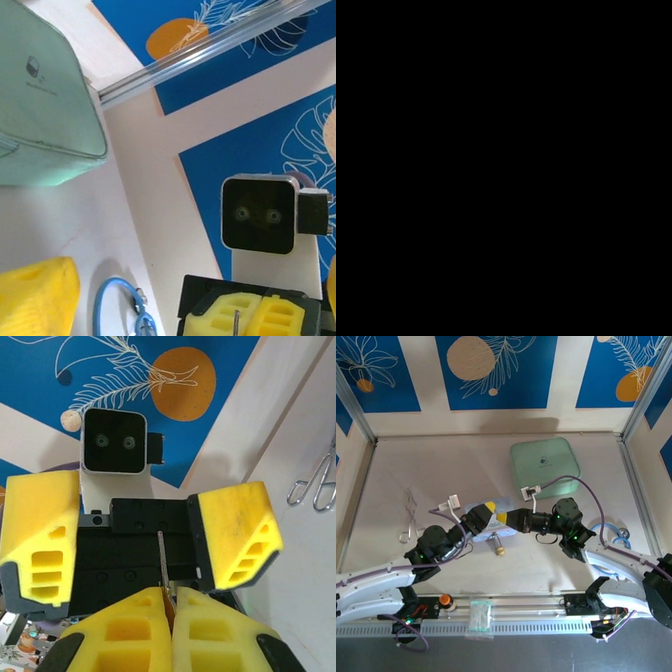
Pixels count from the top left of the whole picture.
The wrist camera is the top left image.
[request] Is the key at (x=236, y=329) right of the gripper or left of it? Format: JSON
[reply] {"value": "right"}
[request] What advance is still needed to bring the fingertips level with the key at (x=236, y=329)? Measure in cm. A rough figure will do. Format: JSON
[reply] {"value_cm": 1}
